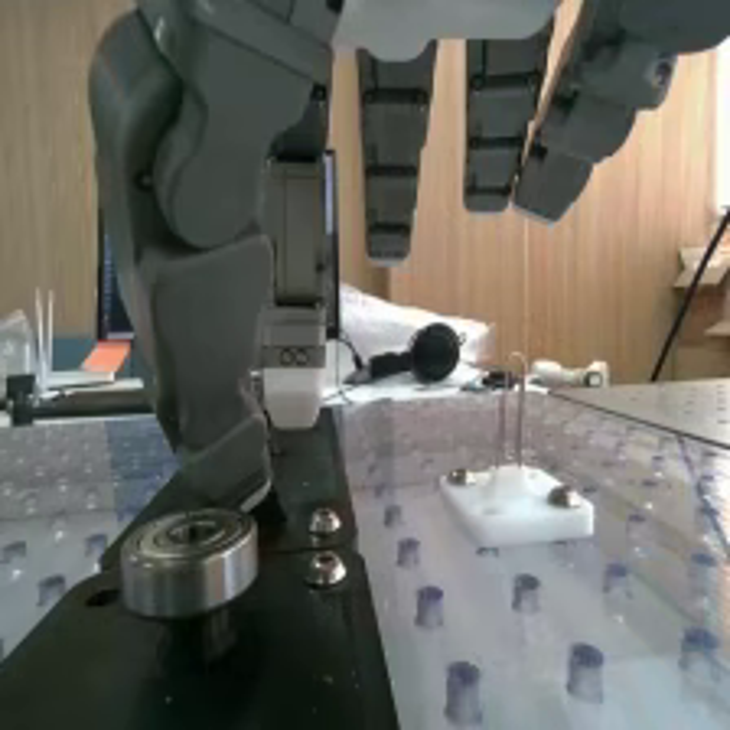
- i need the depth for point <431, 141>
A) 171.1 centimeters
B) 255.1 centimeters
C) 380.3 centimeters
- B
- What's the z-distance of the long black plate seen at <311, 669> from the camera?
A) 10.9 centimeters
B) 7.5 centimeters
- B
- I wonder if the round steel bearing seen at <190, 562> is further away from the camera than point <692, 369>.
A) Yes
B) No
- B
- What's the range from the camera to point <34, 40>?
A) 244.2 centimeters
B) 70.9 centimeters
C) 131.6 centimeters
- A
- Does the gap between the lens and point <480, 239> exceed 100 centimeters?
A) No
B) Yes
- B
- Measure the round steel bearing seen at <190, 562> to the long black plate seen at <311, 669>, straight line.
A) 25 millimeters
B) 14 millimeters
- A
